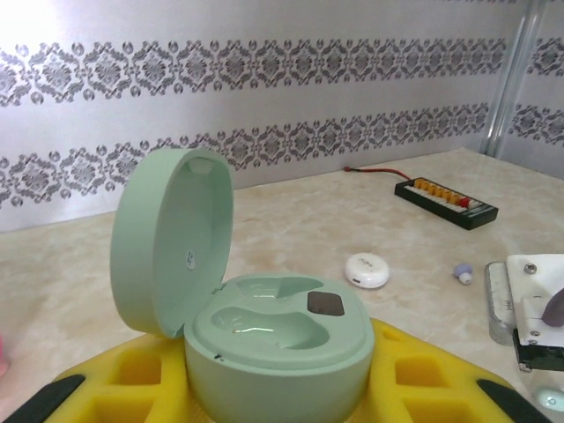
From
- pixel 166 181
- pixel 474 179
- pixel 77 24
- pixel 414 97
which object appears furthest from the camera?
pixel 414 97

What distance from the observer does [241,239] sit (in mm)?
469

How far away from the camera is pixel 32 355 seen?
300 millimetres

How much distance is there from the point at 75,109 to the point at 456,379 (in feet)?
1.74

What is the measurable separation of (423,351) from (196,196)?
64 millimetres

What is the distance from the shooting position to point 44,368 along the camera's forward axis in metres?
0.29

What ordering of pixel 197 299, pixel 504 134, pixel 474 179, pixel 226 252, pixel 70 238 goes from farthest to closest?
pixel 504 134 > pixel 474 179 > pixel 70 238 > pixel 226 252 > pixel 197 299

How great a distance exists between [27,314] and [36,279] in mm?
60

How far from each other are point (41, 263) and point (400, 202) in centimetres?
51.9

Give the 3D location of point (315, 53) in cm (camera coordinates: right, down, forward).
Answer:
(6.6, -26.9, 57.6)

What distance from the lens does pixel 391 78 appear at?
2.166ft

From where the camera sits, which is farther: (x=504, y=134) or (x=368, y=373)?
(x=504, y=134)

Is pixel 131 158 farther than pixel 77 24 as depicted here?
Yes

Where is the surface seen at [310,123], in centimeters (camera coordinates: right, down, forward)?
(6.2, -16.3, 62.6)

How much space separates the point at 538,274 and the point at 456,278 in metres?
0.23

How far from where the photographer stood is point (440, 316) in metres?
0.34

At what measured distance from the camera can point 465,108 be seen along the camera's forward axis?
2.554ft

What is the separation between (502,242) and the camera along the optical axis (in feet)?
1.51

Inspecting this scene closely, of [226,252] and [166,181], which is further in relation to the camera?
[226,252]

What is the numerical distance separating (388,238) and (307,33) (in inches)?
13.77

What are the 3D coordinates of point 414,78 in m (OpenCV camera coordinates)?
(0.275, -0.269, 0.684)

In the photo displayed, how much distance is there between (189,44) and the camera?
0.49 m

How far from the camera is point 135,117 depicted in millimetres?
499
